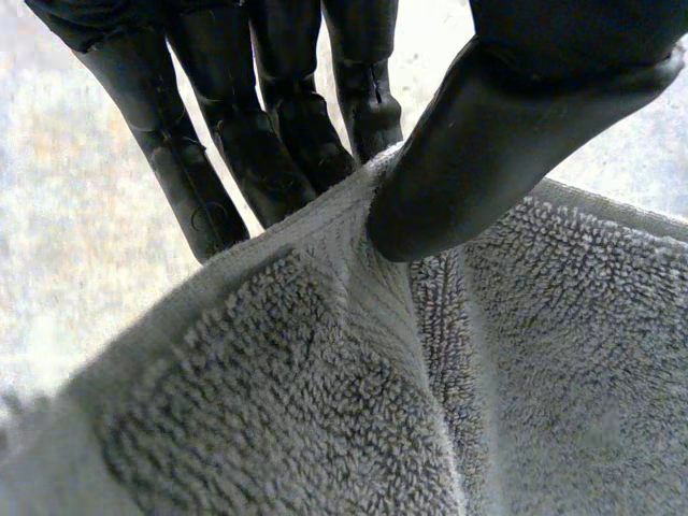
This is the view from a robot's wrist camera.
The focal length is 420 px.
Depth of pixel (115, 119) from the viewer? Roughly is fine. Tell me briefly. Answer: Looks like 23 inches.
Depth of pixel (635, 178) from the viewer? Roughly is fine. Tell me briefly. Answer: Looks like 40 inches.
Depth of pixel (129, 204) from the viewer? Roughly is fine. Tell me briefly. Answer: Looks like 23 inches.
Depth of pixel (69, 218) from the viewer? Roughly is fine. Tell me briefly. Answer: Looks like 22 inches.
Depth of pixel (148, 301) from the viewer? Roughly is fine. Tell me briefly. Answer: Looks like 24 inches.
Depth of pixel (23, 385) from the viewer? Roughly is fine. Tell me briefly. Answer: Looks like 22 inches.
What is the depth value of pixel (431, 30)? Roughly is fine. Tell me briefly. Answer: Depth: 30 inches.
